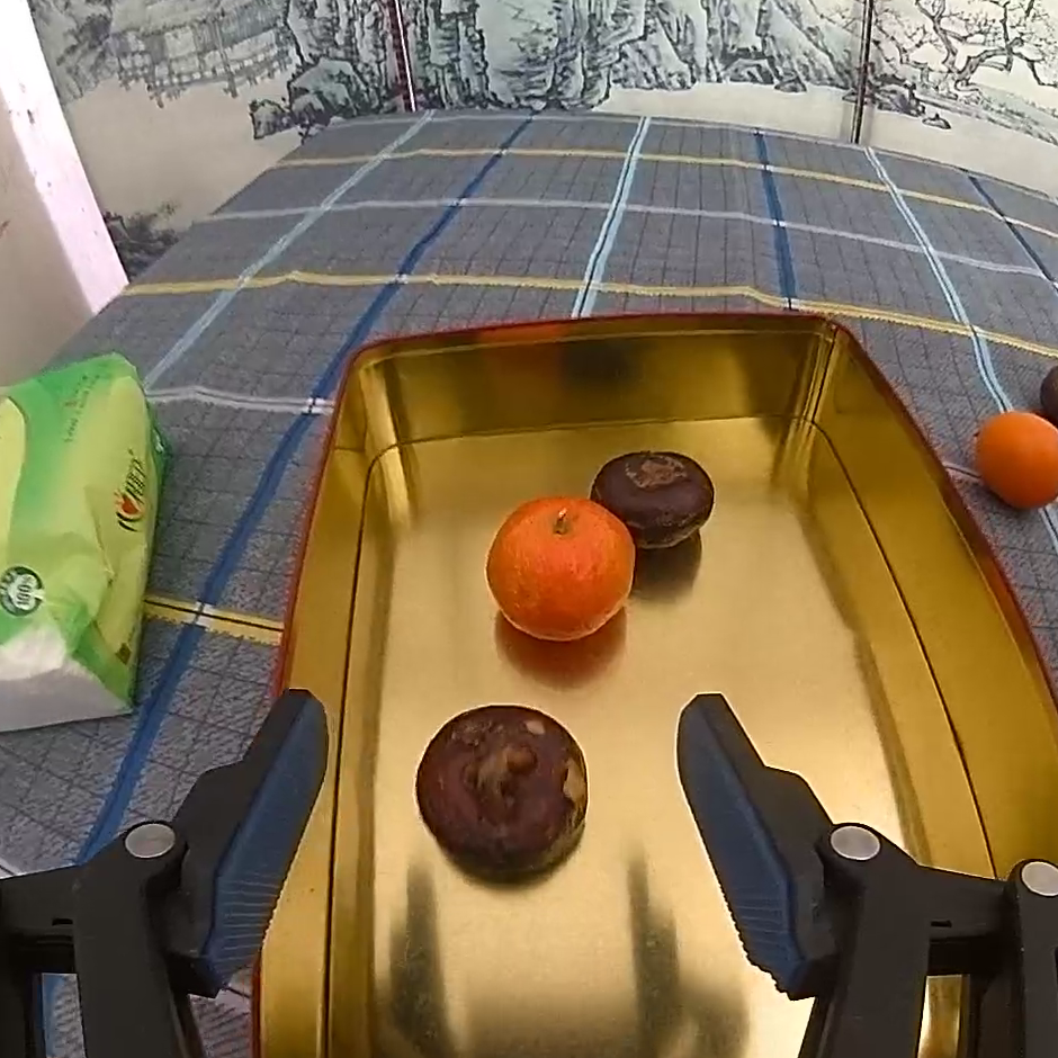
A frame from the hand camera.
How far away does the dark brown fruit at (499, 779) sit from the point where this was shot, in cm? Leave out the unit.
14.9

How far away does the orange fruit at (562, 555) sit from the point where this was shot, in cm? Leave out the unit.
18.2

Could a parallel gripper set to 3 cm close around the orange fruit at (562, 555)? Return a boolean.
false

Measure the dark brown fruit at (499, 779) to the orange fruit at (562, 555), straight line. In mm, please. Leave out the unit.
62

